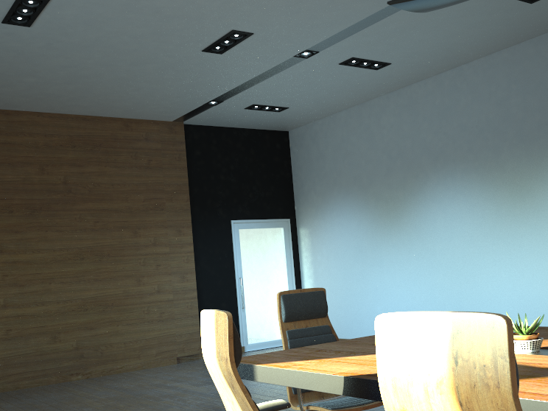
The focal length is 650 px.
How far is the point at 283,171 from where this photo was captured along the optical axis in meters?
11.4

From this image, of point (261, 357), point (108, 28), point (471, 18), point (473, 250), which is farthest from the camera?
point (473, 250)

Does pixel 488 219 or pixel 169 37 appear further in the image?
pixel 488 219

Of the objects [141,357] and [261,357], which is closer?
[261,357]

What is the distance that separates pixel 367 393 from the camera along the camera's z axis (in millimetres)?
2544

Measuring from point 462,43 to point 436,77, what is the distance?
1.22 m

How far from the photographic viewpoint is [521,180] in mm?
7900

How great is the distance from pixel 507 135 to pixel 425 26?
6.13 ft

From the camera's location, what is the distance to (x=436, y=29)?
7213 millimetres

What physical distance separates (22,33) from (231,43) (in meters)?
2.10

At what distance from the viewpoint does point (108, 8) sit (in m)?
5.91

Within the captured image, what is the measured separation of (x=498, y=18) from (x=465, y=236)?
278 centimetres

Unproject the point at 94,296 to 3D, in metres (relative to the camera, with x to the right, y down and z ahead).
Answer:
(-2.53, 1.28, 9.07)

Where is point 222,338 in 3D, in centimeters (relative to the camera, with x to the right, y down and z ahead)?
(-19, 48, 233)

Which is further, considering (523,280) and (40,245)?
(40,245)

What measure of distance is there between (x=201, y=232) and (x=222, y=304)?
1.21 m

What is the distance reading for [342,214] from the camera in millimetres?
10490

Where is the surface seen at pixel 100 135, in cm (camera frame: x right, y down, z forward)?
(-251, -101, 946)

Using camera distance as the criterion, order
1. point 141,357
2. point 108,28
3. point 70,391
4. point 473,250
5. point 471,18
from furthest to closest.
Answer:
point 141,357 → point 473,250 → point 70,391 → point 471,18 → point 108,28

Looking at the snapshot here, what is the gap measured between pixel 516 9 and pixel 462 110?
6.26 ft

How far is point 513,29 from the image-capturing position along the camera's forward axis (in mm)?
7438

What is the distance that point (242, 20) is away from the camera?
6.48m

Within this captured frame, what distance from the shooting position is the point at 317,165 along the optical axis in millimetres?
10988
